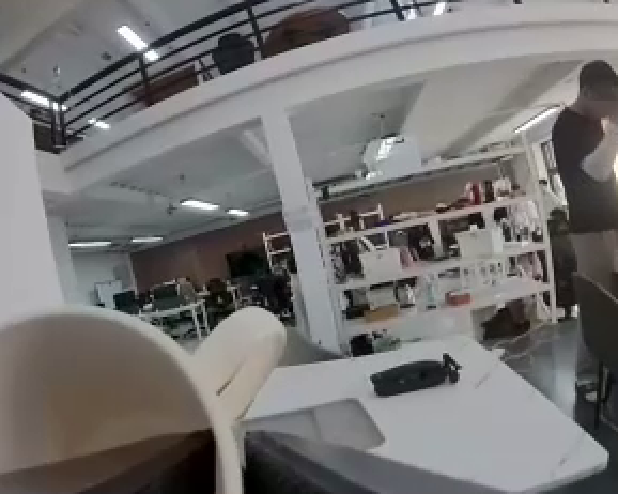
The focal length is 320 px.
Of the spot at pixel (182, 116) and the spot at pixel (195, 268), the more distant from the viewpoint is the spot at pixel (195, 268).
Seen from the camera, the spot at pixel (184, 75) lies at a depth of 3.03 m.
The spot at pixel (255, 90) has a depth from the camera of 2.75 m.
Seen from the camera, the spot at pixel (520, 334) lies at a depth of 2.70 m.
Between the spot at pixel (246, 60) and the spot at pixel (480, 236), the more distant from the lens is the spot at pixel (246, 60).
